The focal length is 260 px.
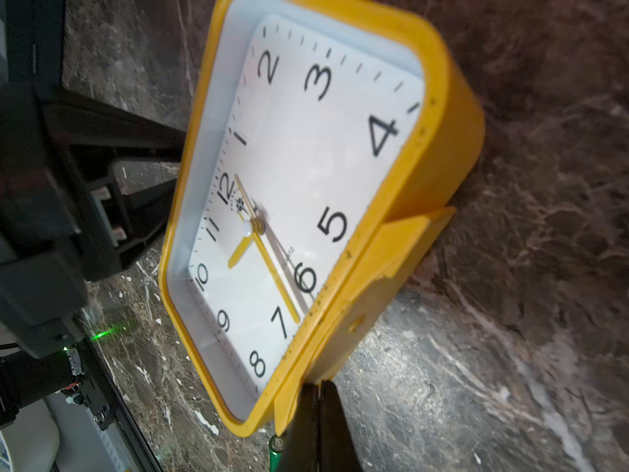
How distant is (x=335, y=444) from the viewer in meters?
0.06

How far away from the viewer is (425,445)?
0.12 metres

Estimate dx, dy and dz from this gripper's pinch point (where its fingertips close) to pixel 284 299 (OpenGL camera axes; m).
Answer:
(-0.014, 0.026, -0.023)

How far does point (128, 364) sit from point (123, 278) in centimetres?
9.8

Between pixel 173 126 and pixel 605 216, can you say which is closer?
pixel 605 216

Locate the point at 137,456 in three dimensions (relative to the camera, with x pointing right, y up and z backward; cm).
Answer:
(-21.9, -25.3, -31.9)

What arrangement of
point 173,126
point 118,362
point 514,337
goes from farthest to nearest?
1. point 118,362
2. point 173,126
3. point 514,337

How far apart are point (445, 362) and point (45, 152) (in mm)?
165

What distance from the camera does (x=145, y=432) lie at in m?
0.30

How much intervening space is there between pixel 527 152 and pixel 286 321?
0.11m

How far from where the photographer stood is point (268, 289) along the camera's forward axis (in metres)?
0.12

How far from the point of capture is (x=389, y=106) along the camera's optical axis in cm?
8.3

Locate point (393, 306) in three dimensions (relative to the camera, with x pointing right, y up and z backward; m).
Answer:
(0.037, -0.031, -0.122)

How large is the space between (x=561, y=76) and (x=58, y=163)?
167 millimetres

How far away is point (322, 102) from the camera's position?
0.307 feet

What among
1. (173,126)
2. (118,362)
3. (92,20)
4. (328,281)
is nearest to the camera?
(328,281)

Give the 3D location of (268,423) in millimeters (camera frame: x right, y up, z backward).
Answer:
(-32, -123, -182)

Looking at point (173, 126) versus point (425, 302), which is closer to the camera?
point (425, 302)

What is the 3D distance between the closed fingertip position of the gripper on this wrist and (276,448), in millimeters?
110

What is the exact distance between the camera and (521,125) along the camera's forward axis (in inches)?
3.52

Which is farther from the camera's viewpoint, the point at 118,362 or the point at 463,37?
the point at 118,362

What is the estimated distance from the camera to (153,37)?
18.2 centimetres

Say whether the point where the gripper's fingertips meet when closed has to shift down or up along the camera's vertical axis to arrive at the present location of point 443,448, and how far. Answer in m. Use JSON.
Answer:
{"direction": "down", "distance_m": 0.039}

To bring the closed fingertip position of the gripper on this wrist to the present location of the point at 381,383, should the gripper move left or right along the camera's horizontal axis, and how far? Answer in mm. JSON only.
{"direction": "right", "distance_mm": 33}

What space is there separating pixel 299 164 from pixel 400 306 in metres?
0.07

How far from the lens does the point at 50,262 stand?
0.08 m
